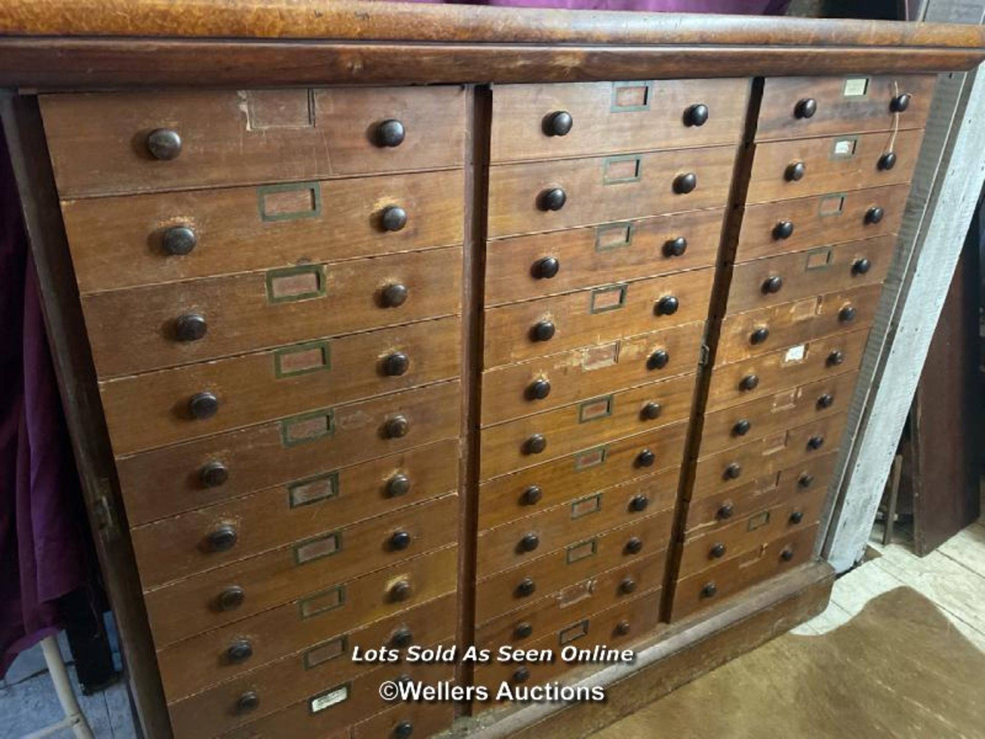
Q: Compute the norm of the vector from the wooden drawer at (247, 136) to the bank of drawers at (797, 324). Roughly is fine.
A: 81 centimeters
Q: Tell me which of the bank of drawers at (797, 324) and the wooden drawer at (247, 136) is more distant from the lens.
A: the bank of drawers
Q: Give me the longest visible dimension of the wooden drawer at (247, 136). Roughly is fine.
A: 37 centimeters
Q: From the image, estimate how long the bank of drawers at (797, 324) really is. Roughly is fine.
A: 72 centimeters
